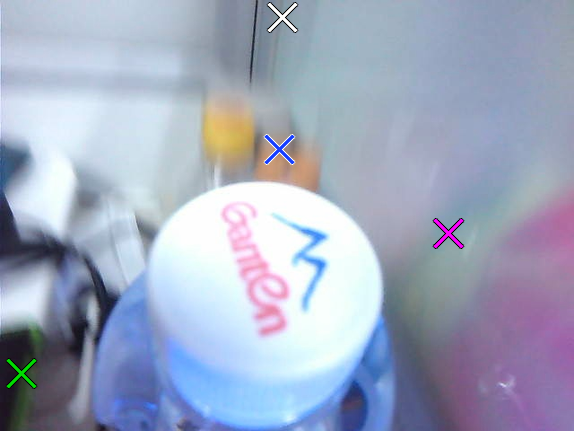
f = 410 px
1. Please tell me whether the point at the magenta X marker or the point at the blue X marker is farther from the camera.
The point at the blue X marker
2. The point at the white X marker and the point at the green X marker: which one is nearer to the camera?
The point at the green X marker
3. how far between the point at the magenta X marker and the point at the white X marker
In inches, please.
Approx. 11.1 inches
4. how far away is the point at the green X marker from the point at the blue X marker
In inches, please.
Approx. 8.5 inches
